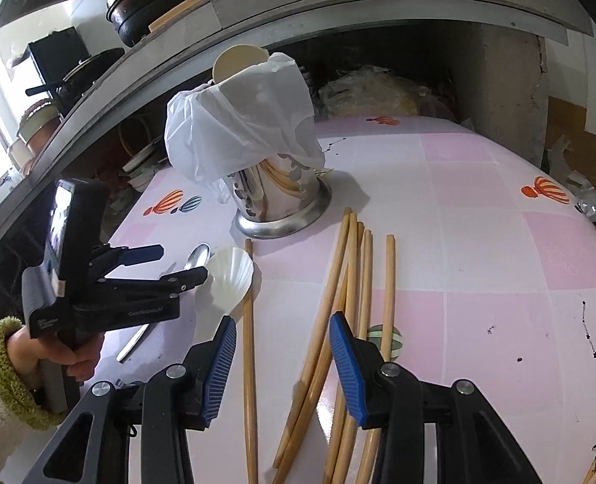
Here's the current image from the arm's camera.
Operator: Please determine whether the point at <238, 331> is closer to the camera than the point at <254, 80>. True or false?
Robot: false
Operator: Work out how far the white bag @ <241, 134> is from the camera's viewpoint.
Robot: Approximately 19.4 cm.
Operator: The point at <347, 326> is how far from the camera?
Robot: 10.8 cm.
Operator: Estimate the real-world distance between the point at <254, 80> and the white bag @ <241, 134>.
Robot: I get 4.6 cm.
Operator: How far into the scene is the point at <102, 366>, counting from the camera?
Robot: Roughly 20.5 cm.
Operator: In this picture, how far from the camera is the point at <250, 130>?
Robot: 19.4 cm, roughly.
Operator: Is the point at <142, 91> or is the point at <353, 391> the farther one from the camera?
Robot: The point at <142, 91> is further.
